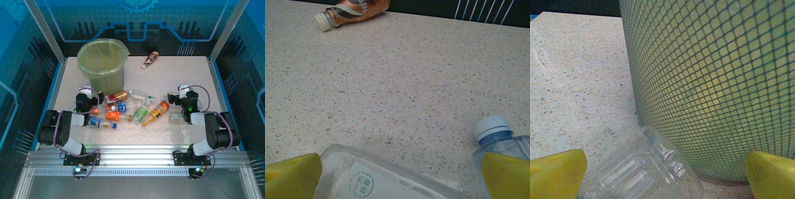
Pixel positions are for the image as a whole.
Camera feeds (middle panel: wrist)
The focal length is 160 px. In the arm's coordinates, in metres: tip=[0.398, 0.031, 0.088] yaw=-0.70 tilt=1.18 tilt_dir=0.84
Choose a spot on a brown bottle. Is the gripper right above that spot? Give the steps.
Brown bottle: pixel (354, 10)
Where the gripper would land: (398, 175)
Error right in the image ≈ -0.088 m
Error up in the image ≈ 0.322 m
Image right, in the arm's axes = (cos(yaw), sin(yaw)) = (cos(-0.70), sin(-0.70)) = (0.765, -0.644)
Image up, in the arm's axes = (-sin(yaw), cos(yaw)) = (0.644, 0.765)
Move = error right × image right + error up × image up = -0.088 × (0.765, -0.644) + 0.322 × (0.644, 0.765) = (0.140, 0.303) m
Goal = tip + move = (0.398, 0.031) + (0.140, 0.303) = (0.538, 0.334) m
Distance to move = √(0.140² + 0.303²) = 0.334 m
Lined up (within 0.02 m)? 0.334 ≥ 0.02, so no
